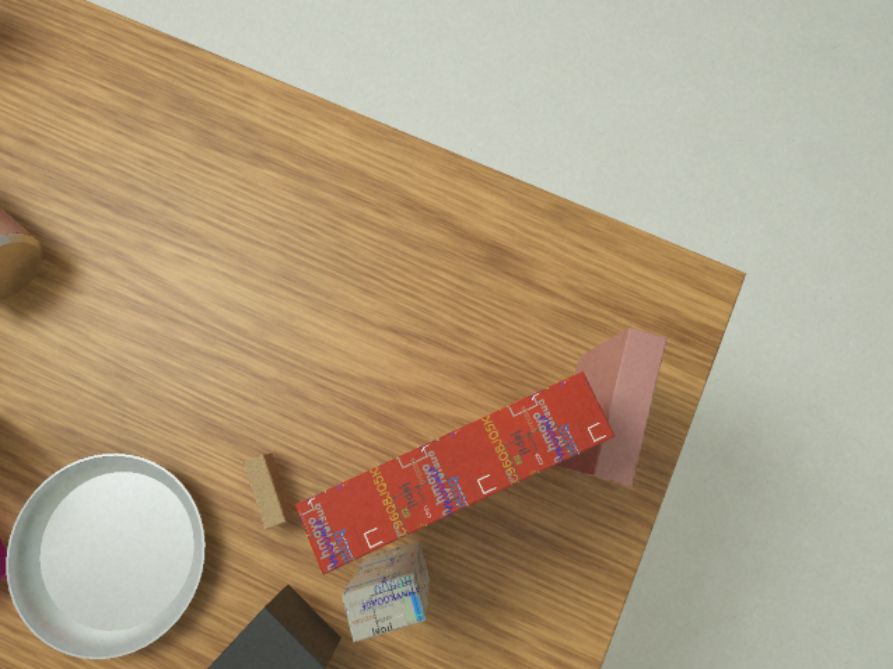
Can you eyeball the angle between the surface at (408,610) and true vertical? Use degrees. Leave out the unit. 90
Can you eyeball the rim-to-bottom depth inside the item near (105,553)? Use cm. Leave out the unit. 1.6
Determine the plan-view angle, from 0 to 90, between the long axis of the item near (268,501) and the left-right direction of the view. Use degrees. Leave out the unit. 69
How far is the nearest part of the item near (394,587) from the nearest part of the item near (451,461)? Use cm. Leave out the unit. 2.6
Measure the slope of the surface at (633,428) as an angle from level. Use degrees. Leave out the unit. 0
